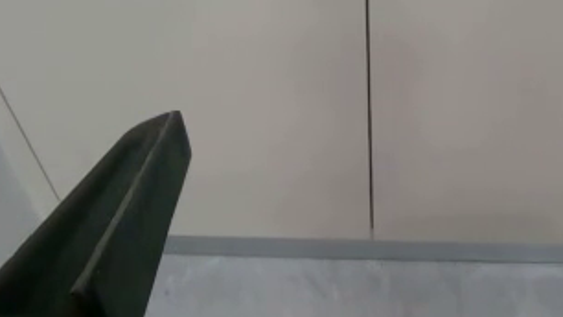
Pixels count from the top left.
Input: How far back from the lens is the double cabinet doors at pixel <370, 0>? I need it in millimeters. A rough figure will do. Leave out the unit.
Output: 538
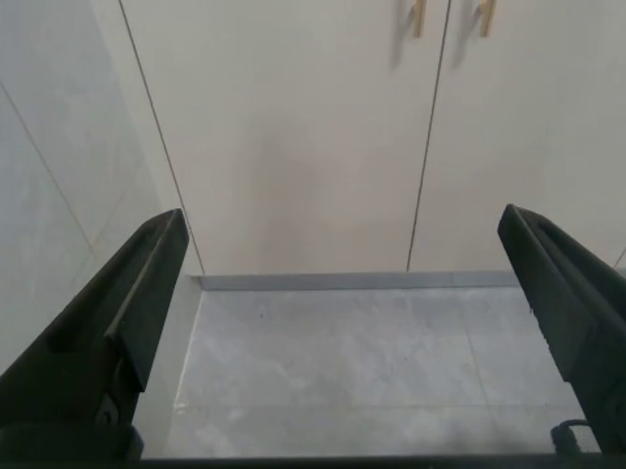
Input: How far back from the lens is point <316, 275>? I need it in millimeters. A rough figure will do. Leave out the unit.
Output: 930
